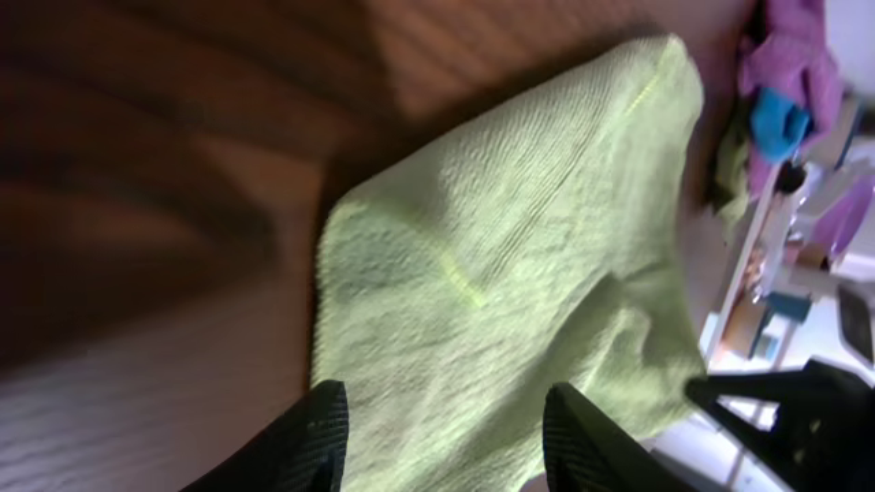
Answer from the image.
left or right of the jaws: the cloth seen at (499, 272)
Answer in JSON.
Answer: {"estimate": "right"}
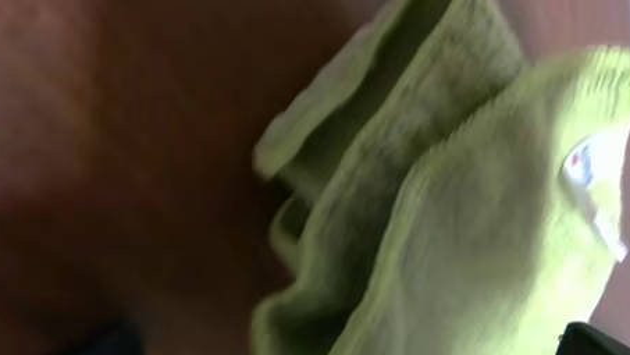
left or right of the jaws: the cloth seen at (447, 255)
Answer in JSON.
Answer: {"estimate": "right"}
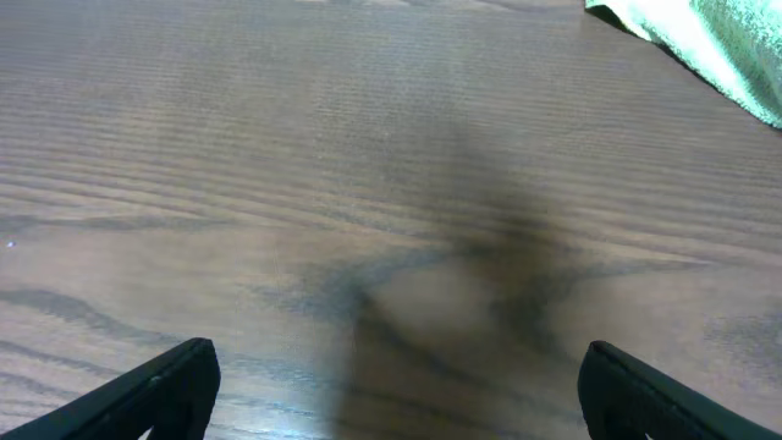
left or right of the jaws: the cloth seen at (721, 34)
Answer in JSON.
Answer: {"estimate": "right"}
